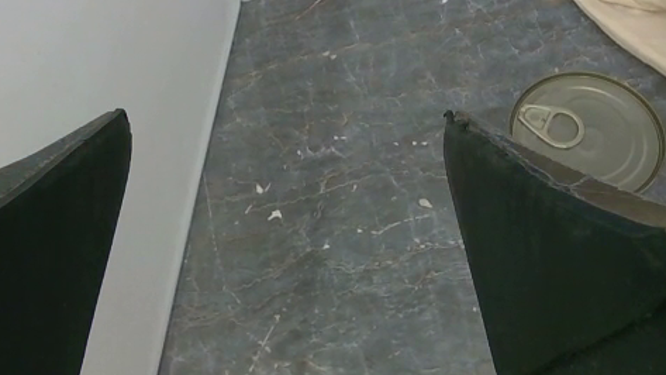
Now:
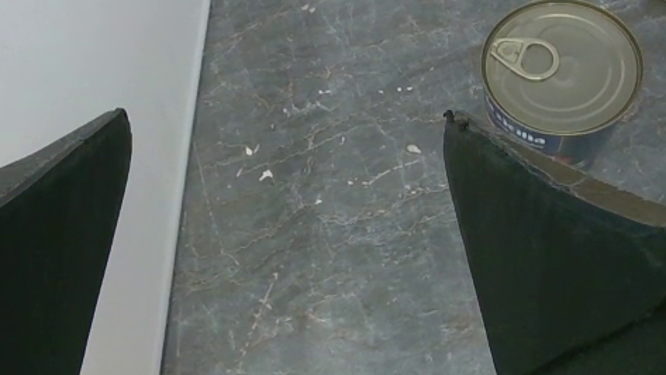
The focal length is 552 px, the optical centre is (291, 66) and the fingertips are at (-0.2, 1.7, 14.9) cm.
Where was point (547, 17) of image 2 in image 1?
[574, 89]
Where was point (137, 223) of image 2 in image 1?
[141, 251]
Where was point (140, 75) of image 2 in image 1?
[162, 102]
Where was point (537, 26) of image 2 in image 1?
[564, 96]
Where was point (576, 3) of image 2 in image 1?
[602, 78]
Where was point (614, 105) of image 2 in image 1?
[636, 179]
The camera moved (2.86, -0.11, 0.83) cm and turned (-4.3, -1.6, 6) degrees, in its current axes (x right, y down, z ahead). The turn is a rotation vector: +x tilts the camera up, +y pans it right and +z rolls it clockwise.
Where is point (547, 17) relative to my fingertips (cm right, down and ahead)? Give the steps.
Match in image 1: (574, 89)
Lens distortion: small
Corrected for the turn = (574, 89) rotated by (4.3, 1.6, -6) degrees = (593, 17)
Parallax in x = 593 - 547 = 46 px
Pixels from centre = 593 - 291 = 302 px
Depth = (focal length * move right - pixels from centre * move ahead) / parallax = (552 * 2.86 - 302 * 0.83) / 46 = (1578.72 - 250.66) / 46 = 1328.06 / 46 = 28.9 cm
Right of the camera = (x - centre x) * depth / focal length = (547 - 291) * 28.9 / 552 = 13.4 cm
Down from the camera = (y - centre y) * depth / focal length = (17 - 66) * 28.9 / 552 = -2.6 cm
From the fingertips = (right, down, depth) - fingertips = (13.4, -2.6, 28.9) - (-0.2, 1.7, 14.9) = (13.6, -4.3, 14.0) cm
Would closing now pinch that exact spot? no
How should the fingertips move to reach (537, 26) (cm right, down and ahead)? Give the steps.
Match in image 1: (564, 96)
Lens distortion: small
Corrected for the turn = (564, 96) rotated by (4.3, 1.6, -6) degrees = (583, 25)
Parallax in x = 583 - 537 = 46 px
Pixels from centre = 583 - 291 = 292 px
Depth = (focal length * move right - pixels from centre * move ahead) / parallax = (552 * 2.86 - 292 * 0.83) / 46 = (1578.72 - 242.36) / 46 = 1336.36 / 46 = 29.1 cm
Right of the camera = (x - centre x) * depth / focal length = (537 - 291) * 29.1 / 552 = 13.0 cm
Down from the camera = (y - centre y) * depth / focal length = (26 - 66) * 29.1 / 552 = -2.1 cm
From the fingertips = (right, down, depth) - fingertips = (13.0, -2.1, 29.1) - (-0.2, 1.7, 14.9) = (13.2, -3.8, 14.2) cm
Would closing now pinch that exact spot? no
